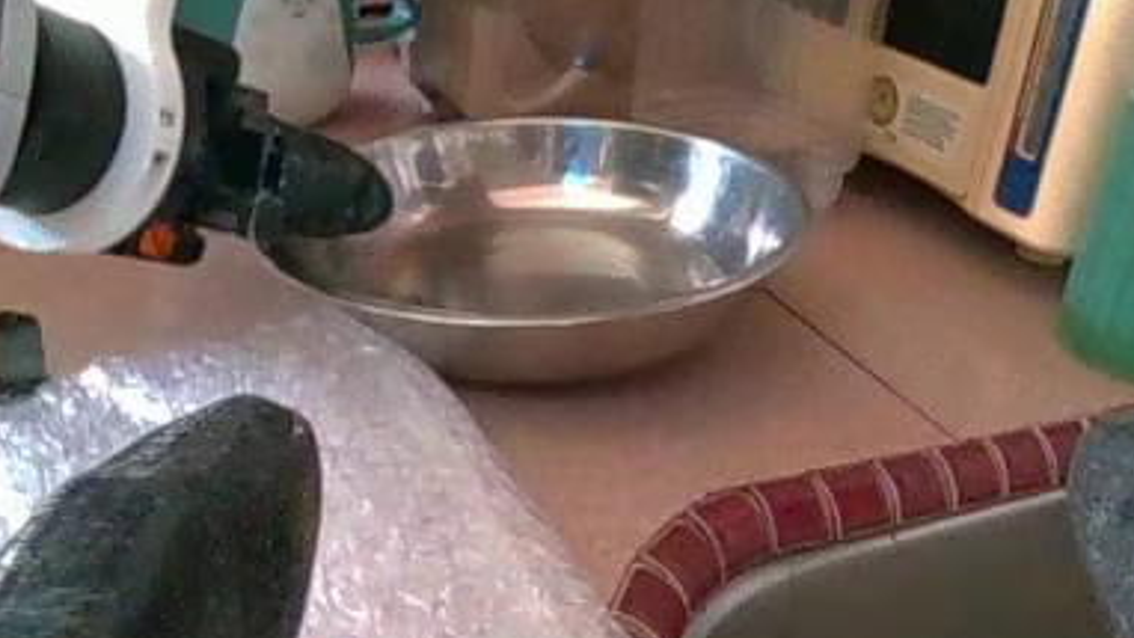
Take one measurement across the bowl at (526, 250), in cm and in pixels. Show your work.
True size ~ 14.3 cm
Opposite edges: (277, 250), (794, 250)
Size in pixels = 794 - 277 = 517 px
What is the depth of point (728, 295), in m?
0.318
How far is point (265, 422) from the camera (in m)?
0.095
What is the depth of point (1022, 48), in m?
0.399
